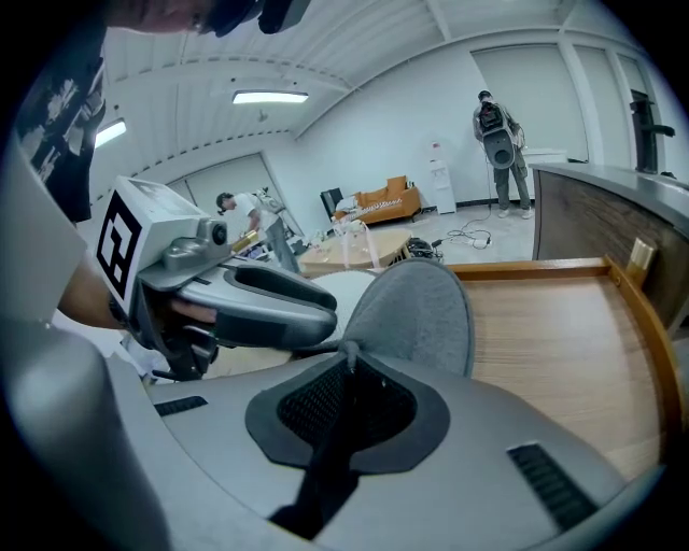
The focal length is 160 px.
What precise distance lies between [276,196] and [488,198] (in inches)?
162.85

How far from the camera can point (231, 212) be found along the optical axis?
2.723 m

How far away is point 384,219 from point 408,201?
0.492 meters

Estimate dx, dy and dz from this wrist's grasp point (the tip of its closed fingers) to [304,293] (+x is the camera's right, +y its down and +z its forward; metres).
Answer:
(-0.037, -0.037, 0.036)

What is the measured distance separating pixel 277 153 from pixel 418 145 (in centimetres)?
298.2

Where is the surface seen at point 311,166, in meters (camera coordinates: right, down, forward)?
(-1.037, -2.709, 3.560)

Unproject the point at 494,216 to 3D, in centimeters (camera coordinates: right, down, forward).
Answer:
(179.5, -73.9, 162.4)

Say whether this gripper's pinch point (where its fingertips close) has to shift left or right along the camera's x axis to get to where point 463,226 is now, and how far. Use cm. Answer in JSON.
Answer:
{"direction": "right", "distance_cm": 134.9}

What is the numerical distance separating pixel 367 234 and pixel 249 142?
379.8 centimetres

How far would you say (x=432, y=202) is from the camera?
2.631 m

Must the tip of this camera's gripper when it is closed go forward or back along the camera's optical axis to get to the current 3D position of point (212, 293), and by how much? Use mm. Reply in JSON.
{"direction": "back", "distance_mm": 27}

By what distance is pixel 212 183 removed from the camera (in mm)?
2354

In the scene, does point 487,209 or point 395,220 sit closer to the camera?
point 487,209

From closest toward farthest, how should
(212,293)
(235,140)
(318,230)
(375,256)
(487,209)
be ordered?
(212,293), (375,256), (318,230), (487,209), (235,140)

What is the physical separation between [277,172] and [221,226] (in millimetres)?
4046

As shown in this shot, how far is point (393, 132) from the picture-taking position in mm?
2254

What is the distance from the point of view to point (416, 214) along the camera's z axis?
9.100 feet

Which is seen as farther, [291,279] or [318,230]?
[318,230]

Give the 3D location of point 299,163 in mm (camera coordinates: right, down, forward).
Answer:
(-1303, -2728, 3415)

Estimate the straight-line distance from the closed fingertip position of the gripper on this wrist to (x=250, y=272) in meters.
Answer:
0.107

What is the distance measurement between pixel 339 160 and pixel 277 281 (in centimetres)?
389.7

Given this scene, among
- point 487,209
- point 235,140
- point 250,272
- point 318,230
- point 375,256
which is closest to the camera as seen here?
point 250,272

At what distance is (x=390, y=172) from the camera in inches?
107.74

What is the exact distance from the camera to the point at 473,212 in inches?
77.74

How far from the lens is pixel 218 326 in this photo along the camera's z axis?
0.256 ft

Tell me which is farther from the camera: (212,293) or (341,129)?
(341,129)

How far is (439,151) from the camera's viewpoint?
1908 mm
